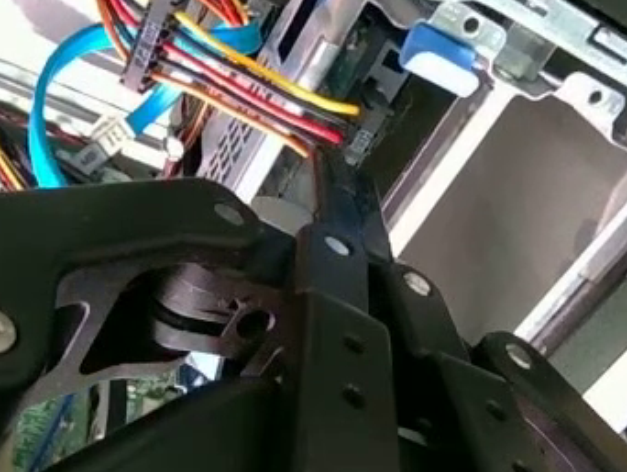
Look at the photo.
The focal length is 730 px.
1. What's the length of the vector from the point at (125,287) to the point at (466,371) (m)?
0.050 metres
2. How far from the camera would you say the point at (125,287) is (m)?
0.105 metres
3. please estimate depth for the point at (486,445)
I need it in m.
0.086 metres
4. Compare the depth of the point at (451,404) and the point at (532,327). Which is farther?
The point at (532,327)
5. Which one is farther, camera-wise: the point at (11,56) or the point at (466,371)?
The point at (11,56)
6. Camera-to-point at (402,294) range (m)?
0.121 metres
